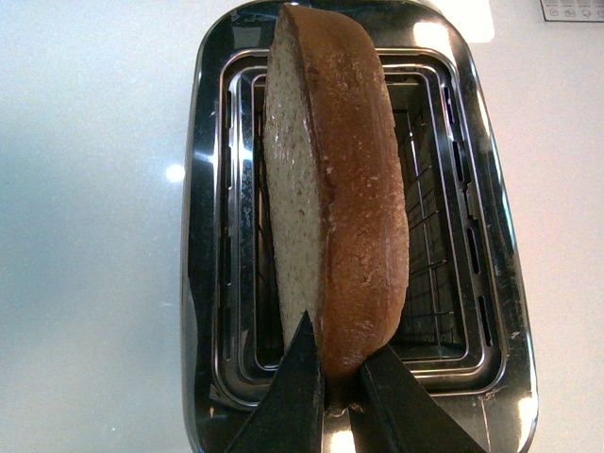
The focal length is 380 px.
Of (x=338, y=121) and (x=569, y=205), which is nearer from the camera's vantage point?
(x=338, y=121)

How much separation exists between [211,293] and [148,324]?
21.4 cm

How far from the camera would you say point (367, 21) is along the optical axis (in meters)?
0.201

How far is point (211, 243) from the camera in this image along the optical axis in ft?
0.546

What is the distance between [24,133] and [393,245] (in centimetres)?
44.6

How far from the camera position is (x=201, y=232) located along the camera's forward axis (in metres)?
0.168

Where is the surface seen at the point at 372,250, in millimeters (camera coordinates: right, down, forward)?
(13, 4, 72)

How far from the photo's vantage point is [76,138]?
1.263 ft

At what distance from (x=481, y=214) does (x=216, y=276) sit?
12.7cm

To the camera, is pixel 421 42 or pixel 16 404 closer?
pixel 421 42

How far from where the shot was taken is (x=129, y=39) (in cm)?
42.3

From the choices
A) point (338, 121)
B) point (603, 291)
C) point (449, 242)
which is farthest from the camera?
point (603, 291)

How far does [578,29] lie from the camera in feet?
1.520

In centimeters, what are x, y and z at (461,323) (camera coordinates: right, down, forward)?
(7.1, 4.2, 16.8)

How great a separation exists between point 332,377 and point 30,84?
47.7cm

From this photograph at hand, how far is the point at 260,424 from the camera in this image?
0.062 meters

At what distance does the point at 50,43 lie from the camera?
416 millimetres

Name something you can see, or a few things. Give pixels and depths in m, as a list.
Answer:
- bread slice (348, 188): 0.072 m
- toaster (204, 237): 0.167 m
